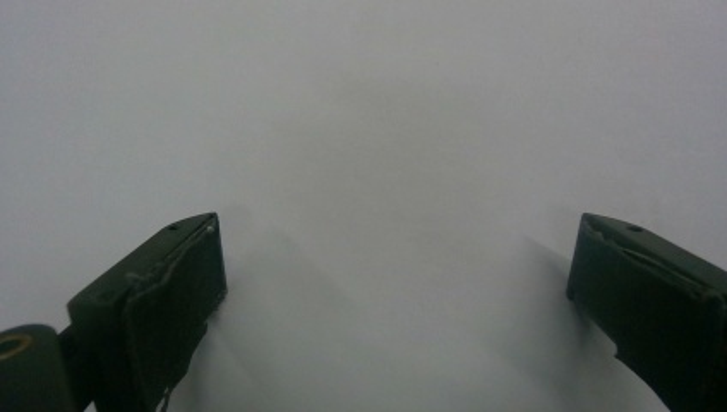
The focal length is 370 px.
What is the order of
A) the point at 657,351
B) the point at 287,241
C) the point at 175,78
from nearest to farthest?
the point at 657,351
the point at 287,241
the point at 175,78

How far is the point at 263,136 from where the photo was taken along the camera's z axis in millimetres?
128

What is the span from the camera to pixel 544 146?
12.5 cm

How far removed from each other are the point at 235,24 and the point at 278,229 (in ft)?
0.30

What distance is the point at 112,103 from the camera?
134 mm

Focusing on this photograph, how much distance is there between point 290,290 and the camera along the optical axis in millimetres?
107

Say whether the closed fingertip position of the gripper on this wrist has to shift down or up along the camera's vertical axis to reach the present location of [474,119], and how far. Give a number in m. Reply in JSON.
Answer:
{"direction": "up", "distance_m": 0.037}

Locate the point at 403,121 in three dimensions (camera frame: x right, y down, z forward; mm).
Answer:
(14, -29, 130)

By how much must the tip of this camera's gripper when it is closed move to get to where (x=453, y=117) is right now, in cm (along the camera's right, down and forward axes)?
(2.3, -3.7, 1.8)

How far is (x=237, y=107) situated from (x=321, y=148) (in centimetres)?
3.5

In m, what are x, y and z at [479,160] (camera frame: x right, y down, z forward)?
(0.039, -0.015, 0.123)

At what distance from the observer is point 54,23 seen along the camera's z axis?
15.0 centimetres

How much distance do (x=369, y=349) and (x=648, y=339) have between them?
0.06m

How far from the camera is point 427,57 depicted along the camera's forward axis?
139 mm

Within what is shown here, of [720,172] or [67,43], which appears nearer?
[720,172]

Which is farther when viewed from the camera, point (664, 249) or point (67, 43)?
point (67, 43)

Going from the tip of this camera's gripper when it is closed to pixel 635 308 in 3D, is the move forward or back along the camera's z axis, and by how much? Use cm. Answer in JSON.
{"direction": "back", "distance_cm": 4.7}

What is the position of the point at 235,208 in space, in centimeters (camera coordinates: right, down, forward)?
(-4.0, 0.1, 11.7)

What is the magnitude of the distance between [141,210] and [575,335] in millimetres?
134

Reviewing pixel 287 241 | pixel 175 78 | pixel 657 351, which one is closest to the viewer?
pixel 657 351

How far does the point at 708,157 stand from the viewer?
0.404 ft

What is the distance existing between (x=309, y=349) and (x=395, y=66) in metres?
0.10

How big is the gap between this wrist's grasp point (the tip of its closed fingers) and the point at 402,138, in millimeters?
33

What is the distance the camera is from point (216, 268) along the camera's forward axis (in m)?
0.09

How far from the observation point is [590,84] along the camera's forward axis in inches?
5.24

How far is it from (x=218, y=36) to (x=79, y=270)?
9.7 cm
